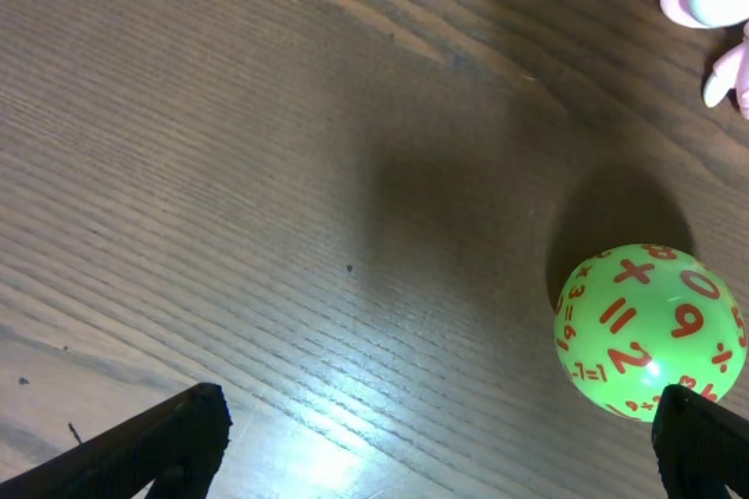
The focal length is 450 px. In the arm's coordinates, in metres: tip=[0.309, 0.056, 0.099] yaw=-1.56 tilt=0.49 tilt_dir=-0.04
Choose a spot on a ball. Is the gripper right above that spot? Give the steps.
Ball: at (651, 333)
Where the gripper would land: (424, 331)
Offset right in the image ≈ 0.072 m
Offset up in the image ≈ 0.009 m
Image right, in the arm's axes = (cos(yaw), sin(yaw)) = (cos(-1.56), sin(-1.56)) = (0.011, -1.000)
Image up, in the arm's axes = (-sin(yaw), cos(yaw)) = (1.000, 0.011)
Move = offset right · image right + offset up · image up = 0.072 · (0.011, -1.000) + 0.009 · (1.000, 0.011) = (0.010, -0.072) m
Target = tip + move = (0.309, 0.056) + (0.010, -0.072) = (0.319, -0.016) m
Length of the move = √(0.010² + (-0.072)²) = 0.073 m
Lined up (within 0.02 m)? 0.073 ≥ 0.02, so no
